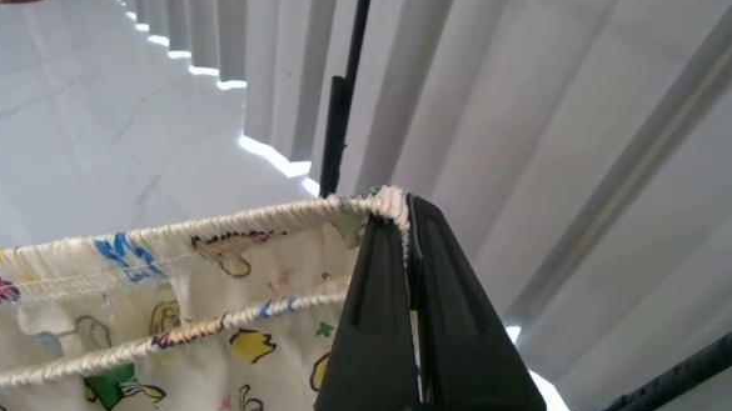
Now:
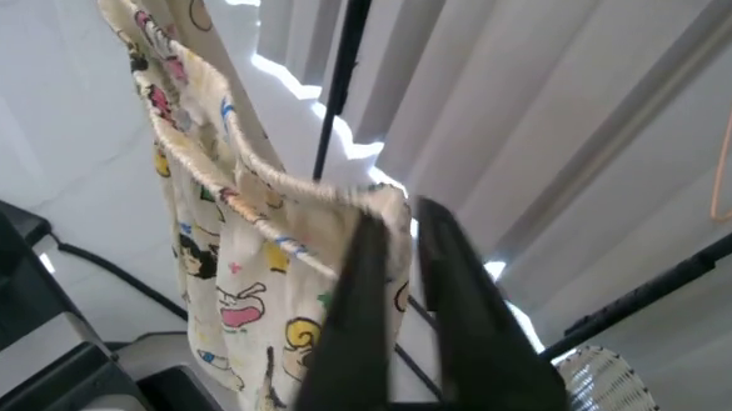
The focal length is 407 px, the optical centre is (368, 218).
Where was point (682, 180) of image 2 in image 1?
[695, 234]
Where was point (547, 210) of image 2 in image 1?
[556, 271]
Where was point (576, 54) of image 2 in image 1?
[563, 116]
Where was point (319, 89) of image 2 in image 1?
[308, 164]
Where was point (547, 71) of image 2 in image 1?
[536, 134]
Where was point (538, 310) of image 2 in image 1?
[562, 378]
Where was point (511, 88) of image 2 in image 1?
[501, 152]
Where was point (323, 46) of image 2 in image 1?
[309, 124]
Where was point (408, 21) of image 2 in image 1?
[390, 96]
